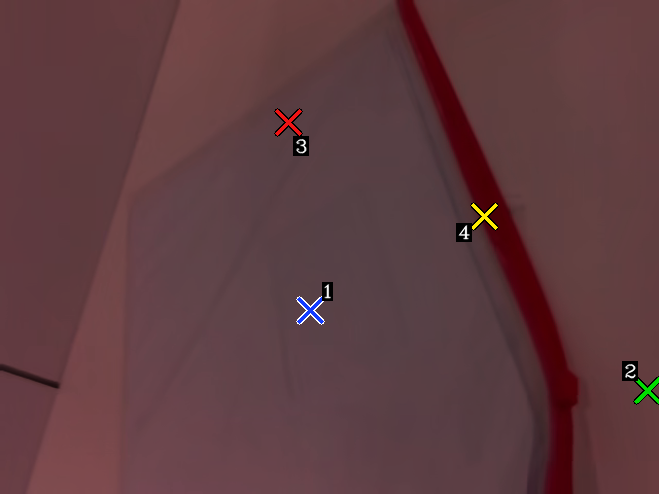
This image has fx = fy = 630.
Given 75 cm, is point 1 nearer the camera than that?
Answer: Yes
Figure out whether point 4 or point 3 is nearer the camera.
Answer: Point 4
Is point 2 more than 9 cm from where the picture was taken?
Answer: Yes
